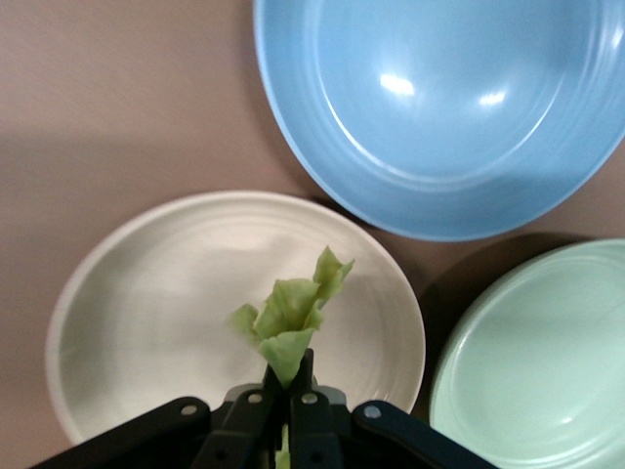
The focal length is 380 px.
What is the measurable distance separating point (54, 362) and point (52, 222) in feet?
0.230

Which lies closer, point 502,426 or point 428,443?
point 428,443

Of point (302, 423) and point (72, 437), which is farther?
point (72, 437)

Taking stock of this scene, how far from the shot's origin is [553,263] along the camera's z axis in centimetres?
21.8

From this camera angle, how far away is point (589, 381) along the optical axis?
0.263m

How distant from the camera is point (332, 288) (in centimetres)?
14.4

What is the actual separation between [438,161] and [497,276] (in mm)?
85

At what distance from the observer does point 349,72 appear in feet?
0.607

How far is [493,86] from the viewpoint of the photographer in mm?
197

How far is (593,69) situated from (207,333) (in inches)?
9.62

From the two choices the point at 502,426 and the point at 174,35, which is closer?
the point at 174,35

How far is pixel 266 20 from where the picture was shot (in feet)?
0.517

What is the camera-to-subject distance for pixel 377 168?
19.6 cm

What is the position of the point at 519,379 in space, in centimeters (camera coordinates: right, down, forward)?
(13.7, 9.5, 25.2)

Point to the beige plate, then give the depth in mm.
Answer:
[127, 312], 202 mm

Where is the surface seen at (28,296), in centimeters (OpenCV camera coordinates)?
(-15.5, 3.1, 20.2)

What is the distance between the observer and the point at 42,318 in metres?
0.206

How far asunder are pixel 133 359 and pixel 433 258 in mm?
181
